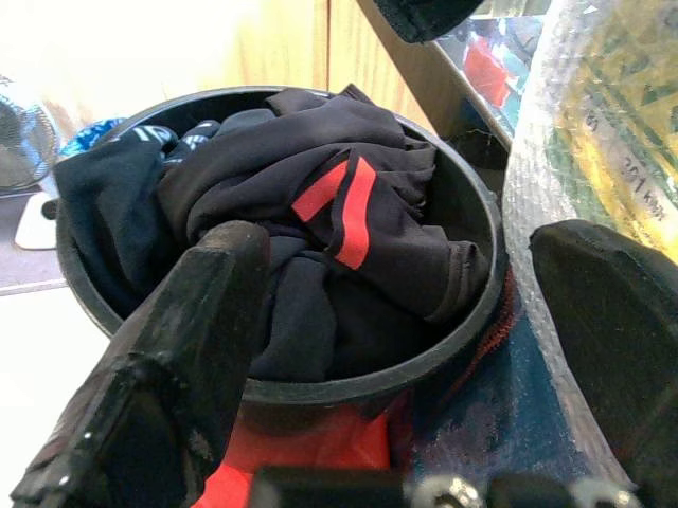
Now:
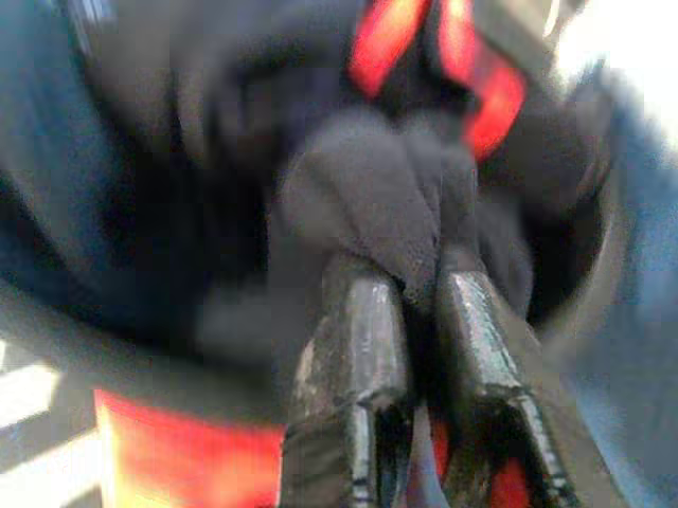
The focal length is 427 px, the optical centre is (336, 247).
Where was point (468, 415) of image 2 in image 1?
on the gripper
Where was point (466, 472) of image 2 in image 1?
on the gripper
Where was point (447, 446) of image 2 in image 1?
on the gripper
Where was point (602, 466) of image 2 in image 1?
on the gripper
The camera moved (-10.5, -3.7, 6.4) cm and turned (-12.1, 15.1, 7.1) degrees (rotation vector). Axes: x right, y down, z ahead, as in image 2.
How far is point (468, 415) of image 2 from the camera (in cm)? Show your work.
Match in image 1: it moves with the camera, so can't triangulate
Depth by eye: about 5.8 cm
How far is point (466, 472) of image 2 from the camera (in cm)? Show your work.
Match in image 1: it moves with the camera, so can't triangulate
Depth by eye: about 6.2 cm
